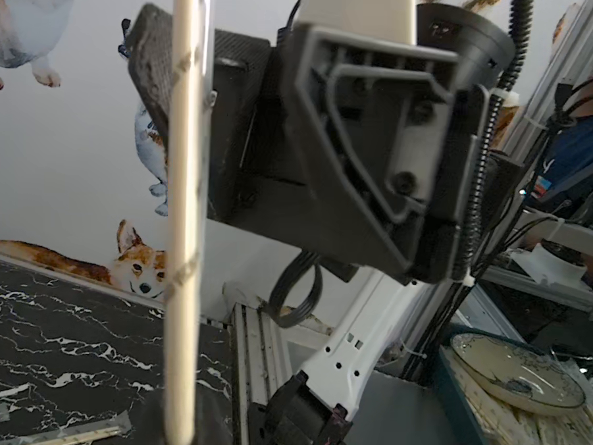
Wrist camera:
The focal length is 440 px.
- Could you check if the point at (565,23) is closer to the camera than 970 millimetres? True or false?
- true
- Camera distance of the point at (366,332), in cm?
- approx. 52.0 centimetres
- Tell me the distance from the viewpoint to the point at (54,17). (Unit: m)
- approx. 0.575 metres
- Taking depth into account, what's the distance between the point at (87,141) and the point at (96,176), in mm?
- approx. 58 millimetres
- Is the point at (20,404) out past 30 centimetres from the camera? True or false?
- true
